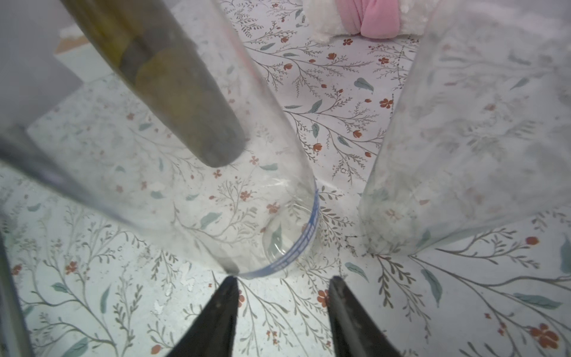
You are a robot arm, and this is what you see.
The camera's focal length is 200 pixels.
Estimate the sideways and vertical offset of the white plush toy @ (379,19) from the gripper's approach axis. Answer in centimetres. The gripper should go 13.0 cm to the right and 14.4 cm up.
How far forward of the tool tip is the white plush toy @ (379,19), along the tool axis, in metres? Still 0.273 m.
